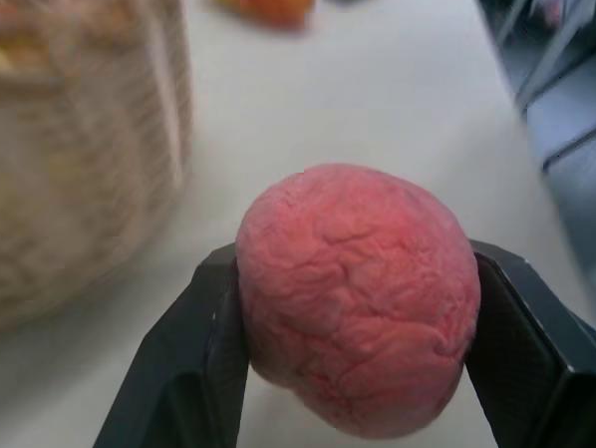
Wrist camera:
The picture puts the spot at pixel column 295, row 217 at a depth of 7.0 cm.
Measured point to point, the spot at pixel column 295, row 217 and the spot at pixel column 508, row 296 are 3.9 cm apart.
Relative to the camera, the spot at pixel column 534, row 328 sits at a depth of 6.1 cm.
